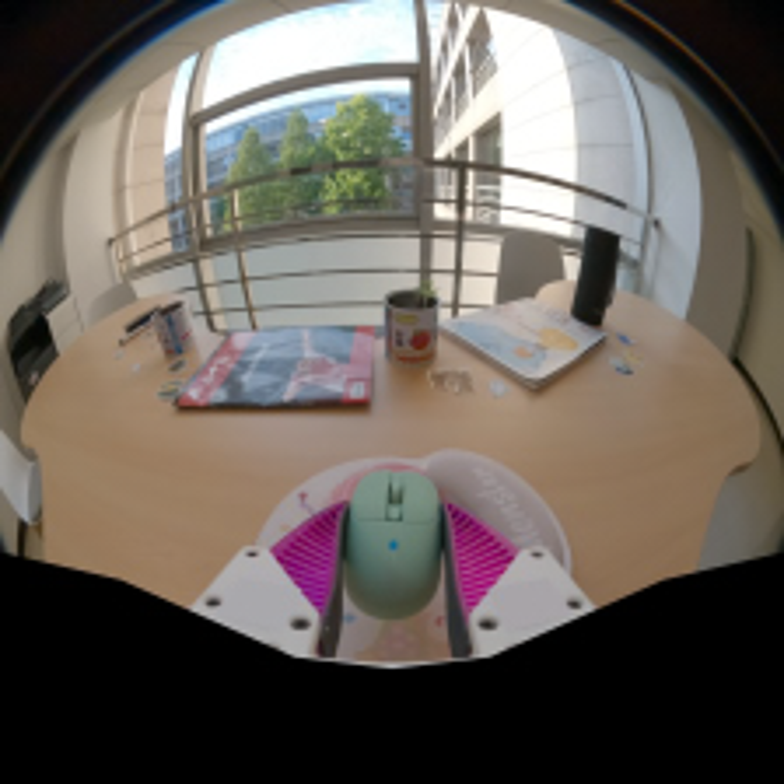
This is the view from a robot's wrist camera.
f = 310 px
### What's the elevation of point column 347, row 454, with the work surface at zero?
0.0 cm

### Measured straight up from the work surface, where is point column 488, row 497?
2.2 cm

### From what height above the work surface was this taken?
23.7 cm

